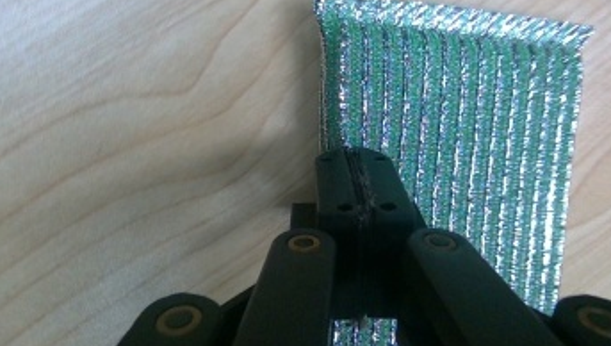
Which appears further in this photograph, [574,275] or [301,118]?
[574,275]

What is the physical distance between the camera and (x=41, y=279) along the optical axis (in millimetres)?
112

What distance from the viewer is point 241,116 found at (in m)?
0.12

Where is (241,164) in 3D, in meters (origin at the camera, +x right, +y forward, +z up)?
(-0.019, 0.118, 0.002)

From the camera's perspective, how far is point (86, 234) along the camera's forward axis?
0.369 ft

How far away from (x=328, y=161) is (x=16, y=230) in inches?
3.49

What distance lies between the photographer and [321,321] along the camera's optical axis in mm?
55

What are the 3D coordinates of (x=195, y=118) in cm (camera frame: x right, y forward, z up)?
(-3.2, 11.3, 1.6)

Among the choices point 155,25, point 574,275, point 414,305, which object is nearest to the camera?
point 414,305

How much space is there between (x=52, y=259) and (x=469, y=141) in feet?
0.41

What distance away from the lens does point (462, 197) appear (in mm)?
117

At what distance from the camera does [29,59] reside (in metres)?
0.10

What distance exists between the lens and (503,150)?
0.382ft

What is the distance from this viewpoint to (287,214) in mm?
124

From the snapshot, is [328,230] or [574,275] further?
[574,275]

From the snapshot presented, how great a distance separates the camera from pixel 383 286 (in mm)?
83

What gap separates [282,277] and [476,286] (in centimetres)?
3.2

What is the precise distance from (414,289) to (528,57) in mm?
82

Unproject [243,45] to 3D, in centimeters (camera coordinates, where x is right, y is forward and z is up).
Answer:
(-1.8, 11.2, 3.7)

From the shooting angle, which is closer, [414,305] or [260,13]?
[414,305]

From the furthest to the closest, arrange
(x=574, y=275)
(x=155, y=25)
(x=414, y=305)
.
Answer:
1. (x=574, y=275)
2. (x=155, y=25)
3. (x=414, y=305)

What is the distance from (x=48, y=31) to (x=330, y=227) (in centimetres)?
9.0

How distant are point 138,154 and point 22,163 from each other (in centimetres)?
3.0
